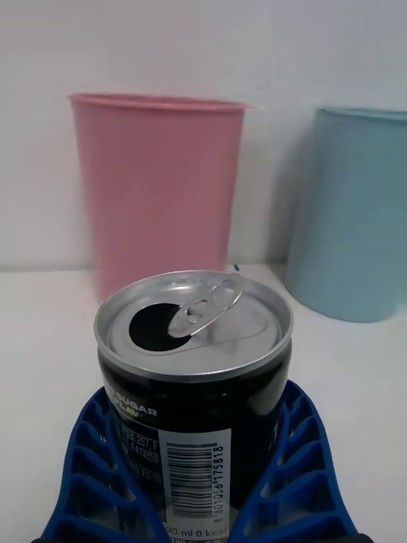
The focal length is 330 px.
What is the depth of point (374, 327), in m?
0.394
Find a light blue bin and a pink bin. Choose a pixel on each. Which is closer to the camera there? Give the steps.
Light blue bin: pixel (349, 242), depth ~ 35.6 cm
Pink bin: pixel (152, 185), depth ~ 27.9 cm
Comparison: 27.9 < 35.6
Answer: pink bin
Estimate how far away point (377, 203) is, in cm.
32.7
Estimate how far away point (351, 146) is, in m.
0.317
